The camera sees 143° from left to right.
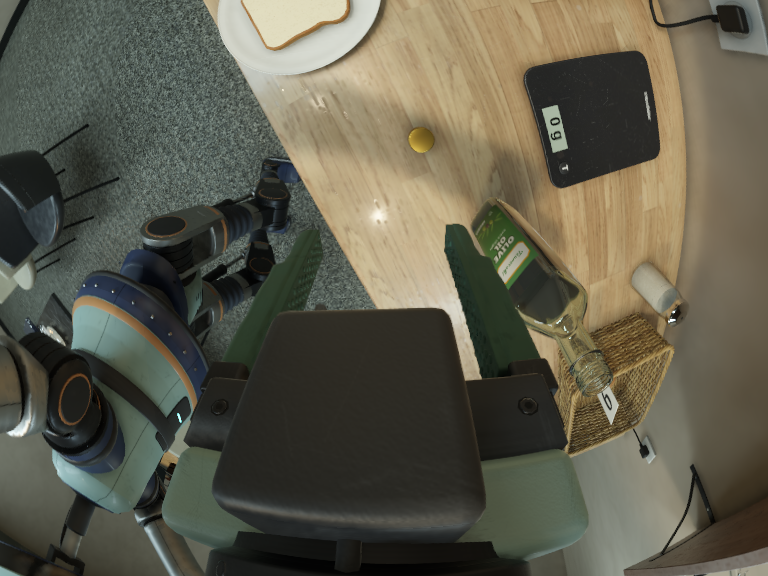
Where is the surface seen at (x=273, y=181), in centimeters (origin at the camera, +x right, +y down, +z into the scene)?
(-36.6, -35.3, 93.1)

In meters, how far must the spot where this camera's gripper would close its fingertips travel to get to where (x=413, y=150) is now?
0.24

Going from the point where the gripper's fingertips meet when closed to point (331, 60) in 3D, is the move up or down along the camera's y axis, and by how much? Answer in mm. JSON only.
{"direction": "up", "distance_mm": 230}

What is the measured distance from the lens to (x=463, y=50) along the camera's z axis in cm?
28.0

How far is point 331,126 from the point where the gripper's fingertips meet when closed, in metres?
0.25

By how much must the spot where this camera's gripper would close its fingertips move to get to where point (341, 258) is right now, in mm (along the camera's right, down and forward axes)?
(-208, -118, 1325)

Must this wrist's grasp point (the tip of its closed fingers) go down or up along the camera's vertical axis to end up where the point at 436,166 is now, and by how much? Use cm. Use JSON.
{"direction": "up", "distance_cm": 12.9}

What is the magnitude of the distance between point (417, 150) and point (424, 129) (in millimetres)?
27

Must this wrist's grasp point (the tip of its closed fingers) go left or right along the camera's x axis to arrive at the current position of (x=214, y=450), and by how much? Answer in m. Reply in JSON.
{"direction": "left", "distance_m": 0.034}

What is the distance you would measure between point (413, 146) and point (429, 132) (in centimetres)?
2.6

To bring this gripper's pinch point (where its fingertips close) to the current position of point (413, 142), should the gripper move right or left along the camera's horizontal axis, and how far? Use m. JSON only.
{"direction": "right", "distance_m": 0.035}

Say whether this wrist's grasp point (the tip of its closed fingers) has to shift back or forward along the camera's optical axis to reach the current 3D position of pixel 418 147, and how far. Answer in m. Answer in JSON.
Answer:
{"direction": "forward", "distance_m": 0.170}

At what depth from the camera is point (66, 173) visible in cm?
111.3

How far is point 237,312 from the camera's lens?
1.71 m

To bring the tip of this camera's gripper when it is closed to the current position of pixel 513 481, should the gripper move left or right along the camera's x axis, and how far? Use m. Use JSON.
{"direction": "right", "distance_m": 0.023}

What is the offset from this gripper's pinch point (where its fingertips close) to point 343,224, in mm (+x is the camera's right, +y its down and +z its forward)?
(-56, -62, 252)

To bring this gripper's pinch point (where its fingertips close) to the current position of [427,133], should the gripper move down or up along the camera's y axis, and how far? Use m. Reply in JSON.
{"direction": "up", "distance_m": 0.155}

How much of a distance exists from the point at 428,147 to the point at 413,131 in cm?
2.6

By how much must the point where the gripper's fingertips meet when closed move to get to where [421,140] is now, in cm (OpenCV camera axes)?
(4.5, -14.7, 16.5)

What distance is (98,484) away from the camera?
229 mm
